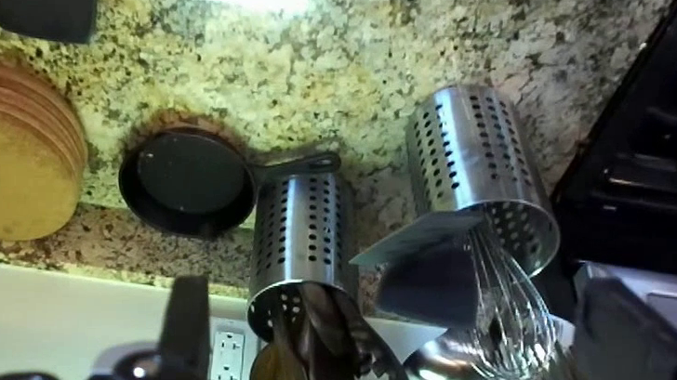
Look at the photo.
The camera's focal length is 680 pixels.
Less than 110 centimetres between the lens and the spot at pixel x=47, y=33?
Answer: yep
